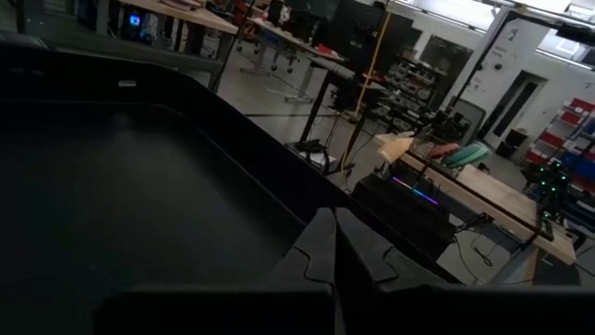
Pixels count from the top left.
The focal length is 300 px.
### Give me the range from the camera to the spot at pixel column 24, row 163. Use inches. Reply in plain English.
Measured from the camera, the spot at pixel column 24, row 163 is 6.7 in away.

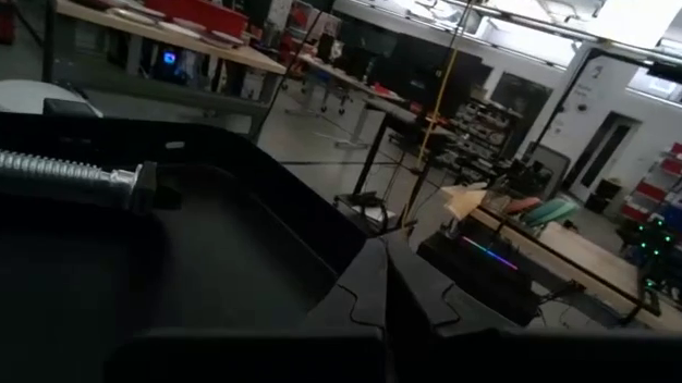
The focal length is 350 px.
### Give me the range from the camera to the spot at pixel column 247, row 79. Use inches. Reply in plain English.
Measured from the camera, the spot at pixel column 247, row 79 is 120.1 in away.

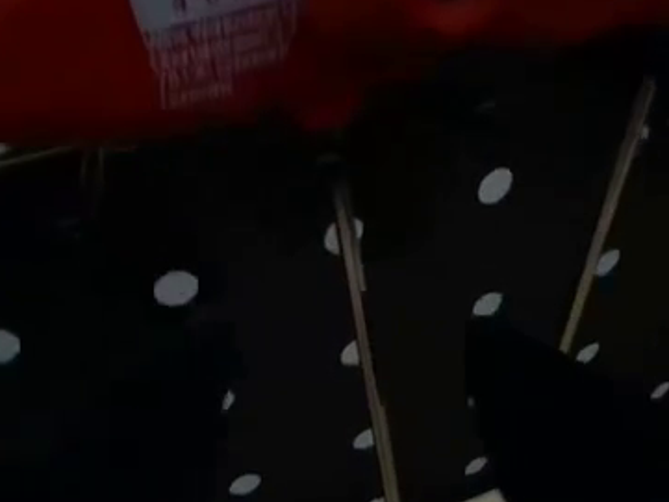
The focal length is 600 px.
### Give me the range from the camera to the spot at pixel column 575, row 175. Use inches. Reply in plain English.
Measured from the camera, the spot at pixel column 575, row 175 is 4.9 in away.

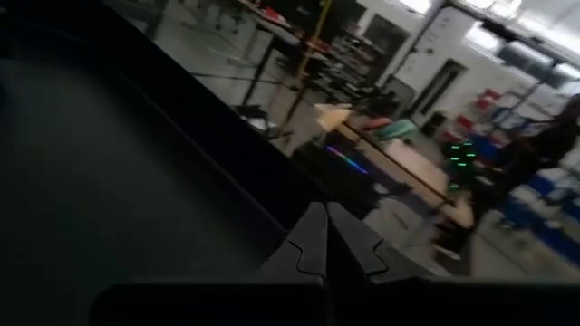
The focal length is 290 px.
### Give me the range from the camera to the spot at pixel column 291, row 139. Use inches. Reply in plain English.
Measured from the camera, the spot at pixel column 291, row 139 is 124.3 in away.

